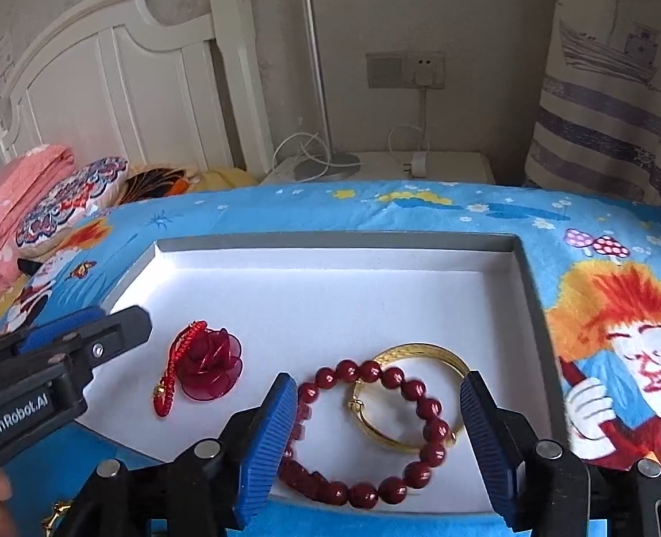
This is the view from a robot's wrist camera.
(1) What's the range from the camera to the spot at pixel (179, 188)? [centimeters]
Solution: ~83.1 cm.
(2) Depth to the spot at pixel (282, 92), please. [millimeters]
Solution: ~818 mm.
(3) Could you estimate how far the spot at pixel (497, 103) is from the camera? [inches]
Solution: ~27.4 in.
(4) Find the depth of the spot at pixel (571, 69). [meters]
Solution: ~0.386 m.
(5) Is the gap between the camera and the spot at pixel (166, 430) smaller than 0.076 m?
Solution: No.
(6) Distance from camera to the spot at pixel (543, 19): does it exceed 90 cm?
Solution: No.
